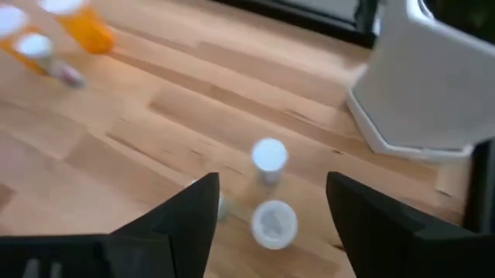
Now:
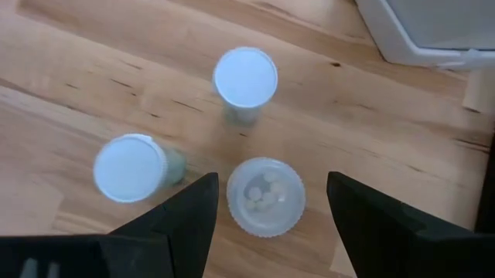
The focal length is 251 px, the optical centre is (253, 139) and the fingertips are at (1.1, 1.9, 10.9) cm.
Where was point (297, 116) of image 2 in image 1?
[307, 184]
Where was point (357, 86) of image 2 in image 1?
[351, 168]
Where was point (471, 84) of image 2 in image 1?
[441, 174]
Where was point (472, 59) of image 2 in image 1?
[431, 155]
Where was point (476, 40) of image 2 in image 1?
[426, 141]
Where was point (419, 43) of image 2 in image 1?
[389, 141]
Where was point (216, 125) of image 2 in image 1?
[251, 185]
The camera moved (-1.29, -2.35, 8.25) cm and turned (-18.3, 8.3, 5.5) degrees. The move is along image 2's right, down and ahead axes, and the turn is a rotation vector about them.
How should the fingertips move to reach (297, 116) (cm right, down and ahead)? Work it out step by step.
Same point in image 1: (307, 184)
Lens distortion: small
Without the rotation = (307, 184) rotated by (18.3, -8.3, -5.5) degrees = (270, 99)
Shift in x = 270 - 297 = -27 px
Pixels from centre = 270 - 253 = 17 px
Depth = (focal length * move right - pixels from centre * move ahead) / shift = (251 * (-1.29) - 17 * 8.25) / (-27) = (-323.79 - 140.25) / (-27) = -464.04 / (-27) = 17.2 cm
Right of the camera = (x - centre x) * depth / focal length = (297 - 253) * 17.2 / 251 = 3.0 cm
Down from the camera = (y - centre y) * depth / focal length = (116 - 139) * 17.2 / 251 = -1.6 cm
From the fingertips = (right, down, depth) - fingertips = (3.0, -1.6, 17.2) - (1.1, 1.9, 10.9) = (1.9, -3.5, 6.3) cm
Would closing now pinch that exact spot? no
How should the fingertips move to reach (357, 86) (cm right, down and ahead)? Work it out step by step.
Same point in image 1: (351, 168)
Lens distortion: small
Without the rotation = (351, 168) rotated by (18.3, -8.3, -5.5) degrees = (311, 80)
Shift in x = 311 - 357 = -46 px
Pixels from centre = 311 - 253 = 58 px
Depth = (focal length * move right - pixels from centre * move ahead) / shift = (251 * (-1.29) - 58 * 8.25) / (-46) = (-323.79 - 478.5) / (-46) = -802.29 / (-46) = 17.4 cm
Right of the camera = (x - centre x) * depth / focal length = (357 - 253) * 17.4 / 251 = 7.2 cm
Down from the camera = (y - centre y) * depth / focal length = (86 - 139) * 17.4 / 251 = -3.7 cm
From the fingertips = (right, down, depth) - fingertips = (7.2, -3.7, 17.4) - (1.1, 1.9, 10.9) = (6.1, -5.6, 6.5) cm
Would closing now pinch that exact spot? no
